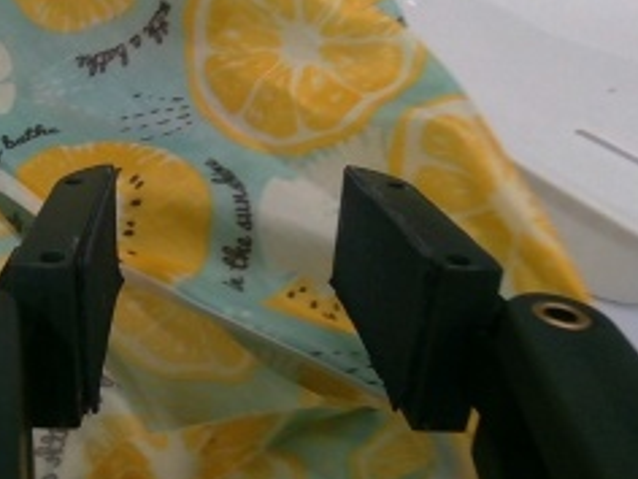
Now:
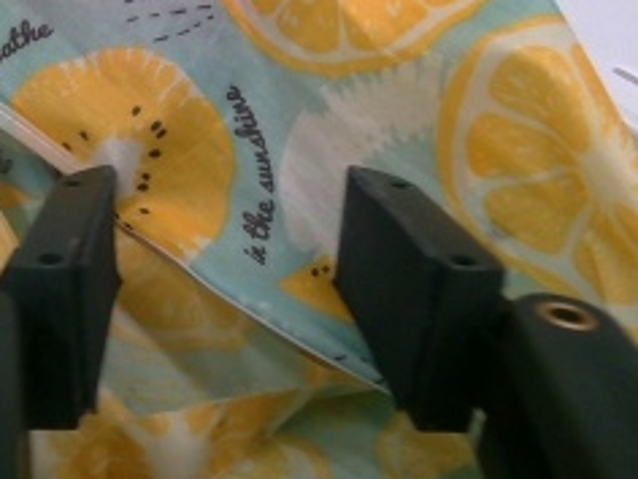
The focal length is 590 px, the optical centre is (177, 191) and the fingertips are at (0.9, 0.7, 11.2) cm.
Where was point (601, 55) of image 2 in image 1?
[554, 118]
